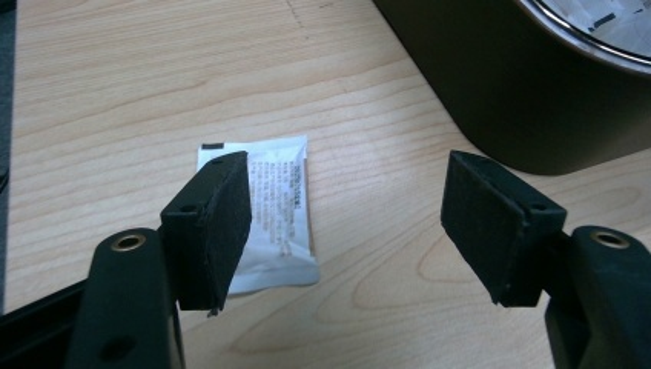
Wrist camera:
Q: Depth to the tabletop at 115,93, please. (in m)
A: around 0.167 meters
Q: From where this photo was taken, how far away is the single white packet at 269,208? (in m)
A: around 0.139 meters
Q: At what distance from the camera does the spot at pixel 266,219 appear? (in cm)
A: around 13.7 centimeters
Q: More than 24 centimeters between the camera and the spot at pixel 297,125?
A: no
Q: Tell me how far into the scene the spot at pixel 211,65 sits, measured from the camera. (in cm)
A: around 18.2 centimeters
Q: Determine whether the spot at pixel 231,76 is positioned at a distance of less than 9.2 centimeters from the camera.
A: no
